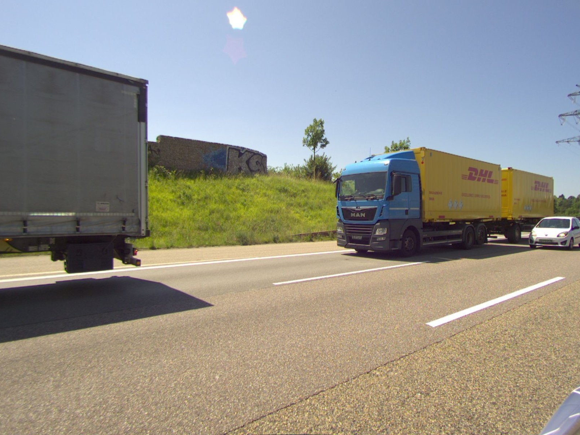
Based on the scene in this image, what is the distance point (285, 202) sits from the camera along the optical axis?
1020 inches

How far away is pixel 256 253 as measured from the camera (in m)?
13.4

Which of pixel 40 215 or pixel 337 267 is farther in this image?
pixel 337 267

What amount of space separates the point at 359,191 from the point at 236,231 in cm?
684

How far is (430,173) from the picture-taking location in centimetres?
1355

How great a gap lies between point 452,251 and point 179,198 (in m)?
15.7

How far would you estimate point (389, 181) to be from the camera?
1211 centimetres

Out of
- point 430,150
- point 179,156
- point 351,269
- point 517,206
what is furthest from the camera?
point 179,156

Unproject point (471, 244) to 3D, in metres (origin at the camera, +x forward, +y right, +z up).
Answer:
(15.97, 8.11, -1.16)

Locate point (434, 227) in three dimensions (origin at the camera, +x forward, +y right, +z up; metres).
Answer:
(15.50, 6.28, -0.41)

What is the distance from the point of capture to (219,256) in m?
12.7

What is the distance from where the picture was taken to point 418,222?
13.1 m

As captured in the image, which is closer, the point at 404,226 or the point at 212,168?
the point at 404,226

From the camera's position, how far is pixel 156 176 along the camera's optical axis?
77.3 ft

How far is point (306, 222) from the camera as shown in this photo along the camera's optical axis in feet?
79.9

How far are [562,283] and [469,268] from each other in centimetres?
235

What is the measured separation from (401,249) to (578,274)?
4996 mm

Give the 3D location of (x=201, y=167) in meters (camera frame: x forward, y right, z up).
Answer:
(26.72, -6.59, 3.59)

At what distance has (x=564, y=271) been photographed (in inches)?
371

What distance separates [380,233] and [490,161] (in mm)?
8643

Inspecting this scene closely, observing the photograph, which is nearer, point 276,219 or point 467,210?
point 467,210

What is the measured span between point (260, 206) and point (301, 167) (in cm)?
1668

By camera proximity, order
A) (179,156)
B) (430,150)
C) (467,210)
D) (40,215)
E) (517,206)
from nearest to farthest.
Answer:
(40,215), (430,150), (467,210), (517,206), (179,156)
